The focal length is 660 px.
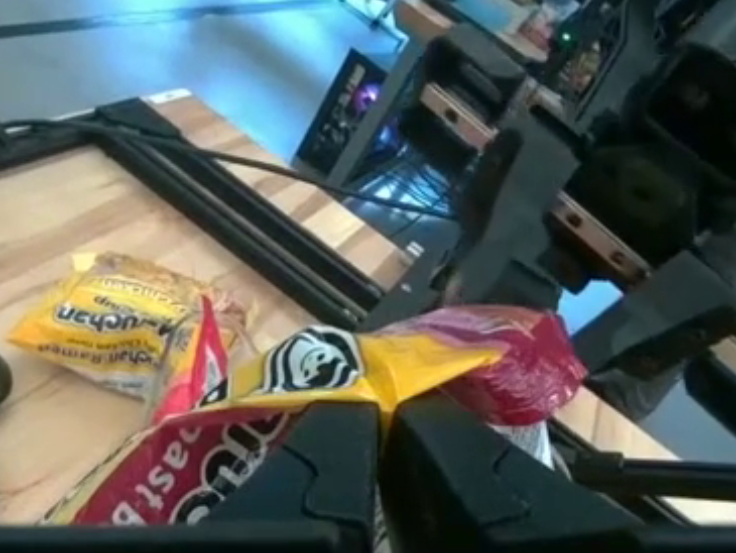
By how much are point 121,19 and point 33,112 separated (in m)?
0.98

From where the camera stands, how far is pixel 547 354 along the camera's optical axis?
0.12 metres

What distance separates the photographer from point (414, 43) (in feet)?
5.64

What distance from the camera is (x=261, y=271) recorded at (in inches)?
22.48

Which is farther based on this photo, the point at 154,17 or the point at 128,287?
the point at 154,17

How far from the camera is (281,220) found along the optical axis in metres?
0.62

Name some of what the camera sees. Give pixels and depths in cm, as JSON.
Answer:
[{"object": "yellow packet", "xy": [105, 323], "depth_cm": 38.0}]

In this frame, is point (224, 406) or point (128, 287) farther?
point (128, 287)

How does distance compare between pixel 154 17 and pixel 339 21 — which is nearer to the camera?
pixel 154 17

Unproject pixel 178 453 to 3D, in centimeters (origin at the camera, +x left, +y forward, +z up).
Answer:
(3.0, 9.9, -2.7)

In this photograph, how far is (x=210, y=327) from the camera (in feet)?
1.03

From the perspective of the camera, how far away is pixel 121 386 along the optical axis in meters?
0.41

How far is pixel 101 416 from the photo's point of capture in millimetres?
390

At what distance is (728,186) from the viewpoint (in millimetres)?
225

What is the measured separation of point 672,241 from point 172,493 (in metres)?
0.19

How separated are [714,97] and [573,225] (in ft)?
0.20

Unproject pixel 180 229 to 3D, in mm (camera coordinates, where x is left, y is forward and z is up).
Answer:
(165, 562, 41)

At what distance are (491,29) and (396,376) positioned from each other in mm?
1903
